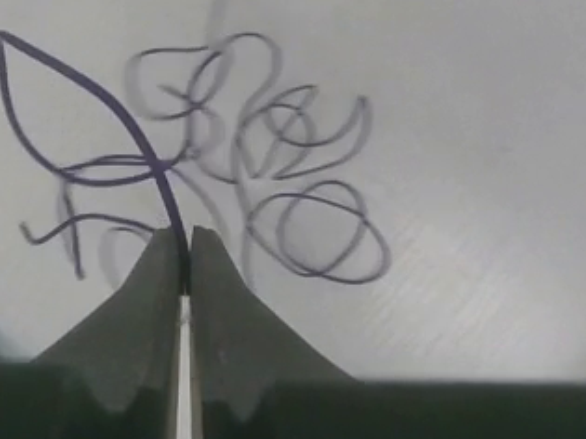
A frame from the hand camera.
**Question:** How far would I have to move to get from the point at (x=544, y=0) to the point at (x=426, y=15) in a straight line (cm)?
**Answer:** Estimated: 5.9 centimeters.

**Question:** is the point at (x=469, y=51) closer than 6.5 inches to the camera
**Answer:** No

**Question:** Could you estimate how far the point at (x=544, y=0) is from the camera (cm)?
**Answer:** The depth is 39.3 centimeters.

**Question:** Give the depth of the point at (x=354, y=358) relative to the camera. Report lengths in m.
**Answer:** Somewhere near 0.410 meters.

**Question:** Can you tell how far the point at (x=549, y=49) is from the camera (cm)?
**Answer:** It's roughly 39.4 centimeters from the lens.

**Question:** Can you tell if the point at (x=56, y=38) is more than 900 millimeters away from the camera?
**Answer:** No

